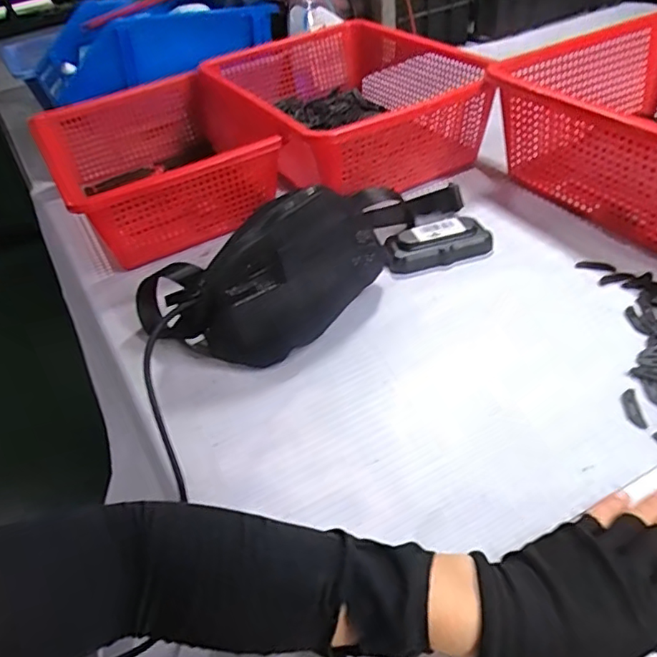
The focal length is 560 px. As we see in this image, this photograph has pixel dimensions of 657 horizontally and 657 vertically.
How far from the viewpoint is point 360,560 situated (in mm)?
294

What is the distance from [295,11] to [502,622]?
3.364ft

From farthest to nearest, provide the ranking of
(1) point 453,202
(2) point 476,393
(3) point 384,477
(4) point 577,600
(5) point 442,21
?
(5) point 442,21, (1) point 453,202, (2) point 476,393, (3) point 384,477, (4) point 577,600

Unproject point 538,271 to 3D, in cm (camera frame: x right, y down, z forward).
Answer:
(20.9, -5.7, 55.6)

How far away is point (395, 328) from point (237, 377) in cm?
14.7

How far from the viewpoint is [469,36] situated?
1237 mm

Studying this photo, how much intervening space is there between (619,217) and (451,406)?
1.021ft

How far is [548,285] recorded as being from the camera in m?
0.538

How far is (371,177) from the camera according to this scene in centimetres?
65.5

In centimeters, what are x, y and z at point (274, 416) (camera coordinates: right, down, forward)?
(-4.3, 6.9, 44.2)

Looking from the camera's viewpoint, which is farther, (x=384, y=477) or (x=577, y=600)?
(x=384, y=477)

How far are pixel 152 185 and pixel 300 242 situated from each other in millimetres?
179

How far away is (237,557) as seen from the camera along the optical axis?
303 millimetres

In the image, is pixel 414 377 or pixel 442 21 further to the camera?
pixel 442 21

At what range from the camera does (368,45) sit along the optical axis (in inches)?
39.44

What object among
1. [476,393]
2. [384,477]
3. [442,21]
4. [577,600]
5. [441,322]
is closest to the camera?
[577,600]

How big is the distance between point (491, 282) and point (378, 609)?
35.8cm

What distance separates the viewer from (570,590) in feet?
0.961

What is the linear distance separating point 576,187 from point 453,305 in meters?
0.238

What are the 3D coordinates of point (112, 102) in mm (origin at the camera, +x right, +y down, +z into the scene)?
(-290, -302, 748)

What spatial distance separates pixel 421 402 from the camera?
44.0 centimetres

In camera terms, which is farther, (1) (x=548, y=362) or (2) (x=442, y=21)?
(2) (x=442, y=21)

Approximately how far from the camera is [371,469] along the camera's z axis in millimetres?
397
